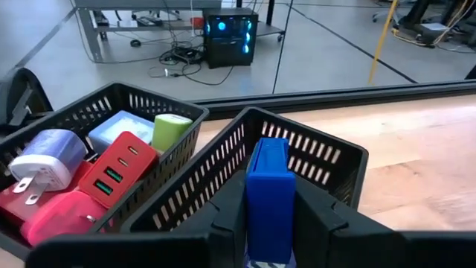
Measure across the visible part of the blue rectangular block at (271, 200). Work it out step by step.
Actual span ≈ 1.6 cm
Edge pixels: (247, 200), (293, 200)
Span in pixels = 293 − 247 = 46 px
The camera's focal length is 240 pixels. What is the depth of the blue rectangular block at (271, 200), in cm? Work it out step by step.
Distance = focal length × actual span ÷ span in pixels = 240 × 1.6 ÷ 46 = 8.3 cm
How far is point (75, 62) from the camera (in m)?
2.166
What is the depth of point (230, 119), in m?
0.301
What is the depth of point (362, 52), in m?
2.922
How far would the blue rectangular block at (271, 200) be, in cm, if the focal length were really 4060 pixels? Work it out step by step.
Distance = focal length × actual span ÷ span in pixels = 4060 × 1.6 ÷ 46 = 141.2 cm
